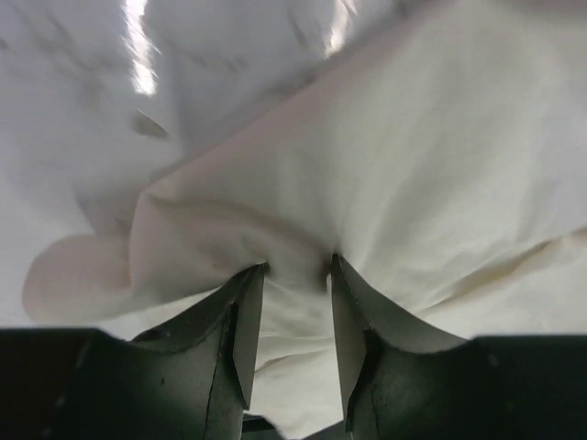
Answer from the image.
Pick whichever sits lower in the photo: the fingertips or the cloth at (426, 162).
The fingertips.
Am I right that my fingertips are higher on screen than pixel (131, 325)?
Yes.
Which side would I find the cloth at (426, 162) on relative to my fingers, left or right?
Right.
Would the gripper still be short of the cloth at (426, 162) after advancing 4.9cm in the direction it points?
No.
